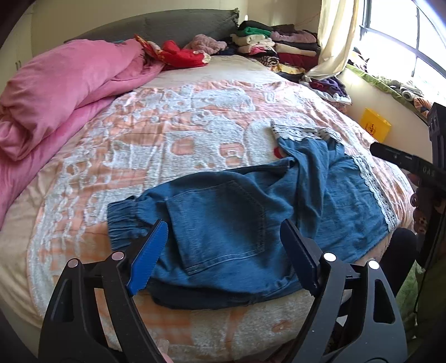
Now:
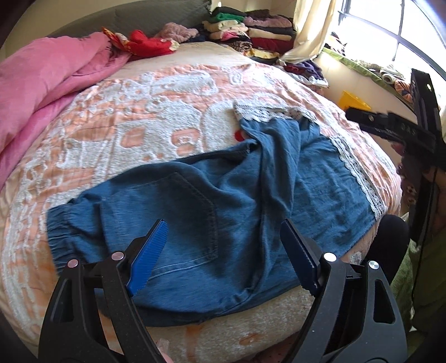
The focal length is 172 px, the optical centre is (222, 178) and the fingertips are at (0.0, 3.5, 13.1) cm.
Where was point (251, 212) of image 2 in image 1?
[291, 216]
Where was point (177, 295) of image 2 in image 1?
[235, 279]
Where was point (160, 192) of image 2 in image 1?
[218, 196]
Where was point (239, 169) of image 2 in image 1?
[282, 181]
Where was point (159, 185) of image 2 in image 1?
[217, 190]
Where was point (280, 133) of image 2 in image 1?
[312, 152]
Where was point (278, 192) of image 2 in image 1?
[311, 202]
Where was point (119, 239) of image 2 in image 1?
[186, 232]
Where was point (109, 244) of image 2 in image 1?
[177, 236]
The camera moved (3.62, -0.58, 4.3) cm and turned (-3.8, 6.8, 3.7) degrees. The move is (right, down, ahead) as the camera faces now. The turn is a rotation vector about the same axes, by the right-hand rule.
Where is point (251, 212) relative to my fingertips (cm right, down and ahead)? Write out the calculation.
Match in image 1: (291, 216)
Lens distortion: too large to triangulate
Depth by eye ~ 18.5 cm
Right of the camera ~ 3.3 cm
Down from the camera ~ 3.7 cm
From the fingertips = (right, down, depth) - fingertips = (3.3, 3.7, 18.5) - (0.0, 3.5, 13.1) = (3.3, 0.2, 5.4) cm
Is that point where the fingertips would close? no
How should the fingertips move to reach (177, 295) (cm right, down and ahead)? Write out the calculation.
Match in image 1: (235, 279)
Lens distortion: too large to triangulate
Depth by eye ~ 11.5 cm
Right of the camera ~ -3.7 cm
Down from the camera ~ 9.6 cm
From the fingertips = (right, down, depth) - fingertips = (-3.7, 9.6, 11.5) - (0.0, 3.5, 13.1) = (-3.7, 6.1, -1.6) cm
Is that point where the fingertips would close? no
